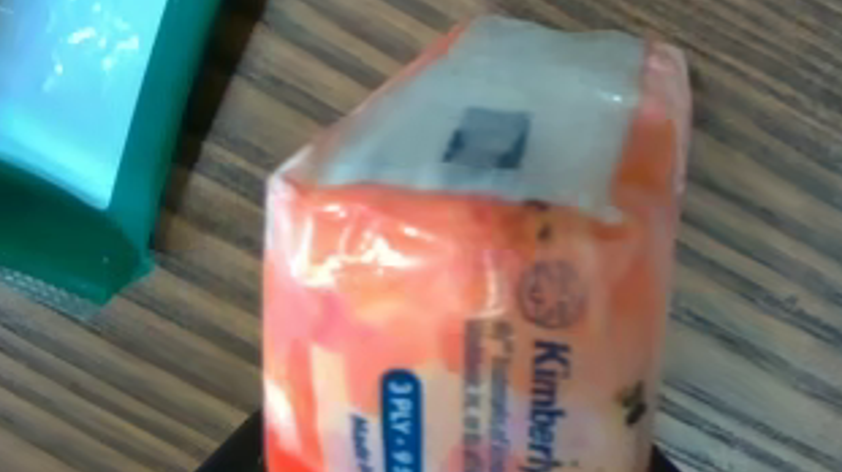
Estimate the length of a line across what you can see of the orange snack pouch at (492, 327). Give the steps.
True size ≈ 2.7 cm
Edges: (265, 302), (659, 346)
Apparent size = √((659 − 265)² + (346 − 302)²) = 396 px
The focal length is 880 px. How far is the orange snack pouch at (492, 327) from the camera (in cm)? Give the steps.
Depth = focal length × true size / apparent size = 880 × 2.7 / 396 = 6.0 cm
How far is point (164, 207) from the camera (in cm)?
11.5
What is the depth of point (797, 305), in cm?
10.8
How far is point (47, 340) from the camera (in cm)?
12.5
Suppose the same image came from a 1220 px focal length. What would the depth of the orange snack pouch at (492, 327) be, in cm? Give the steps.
Depth = focal length × true size / apparent size = 1220 × 2.7 / 396 = 8.3 cm
